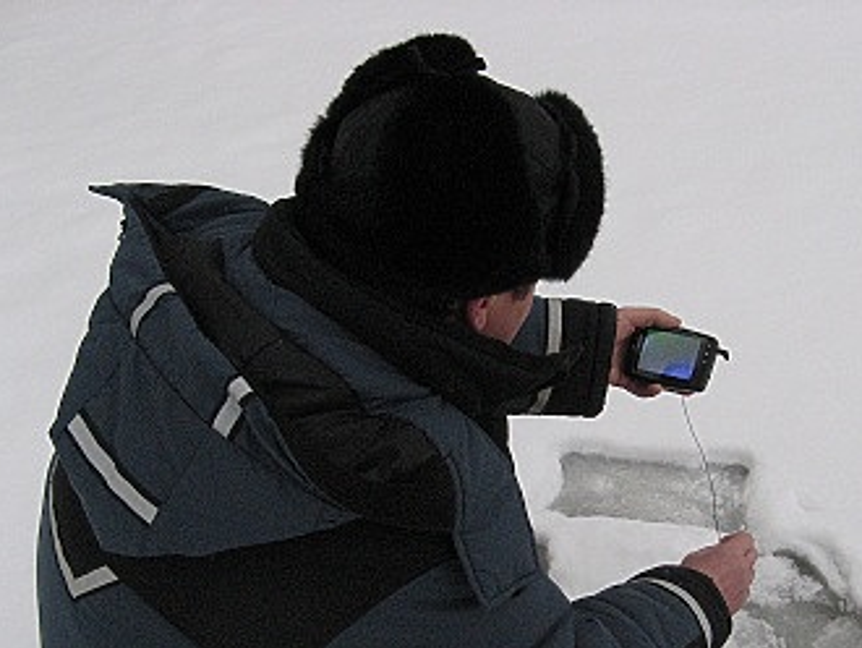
depth from camera for the handheld electronic device at (x=672, y=359)
Roughly is fine.
It's roughly 7ft from the lens.

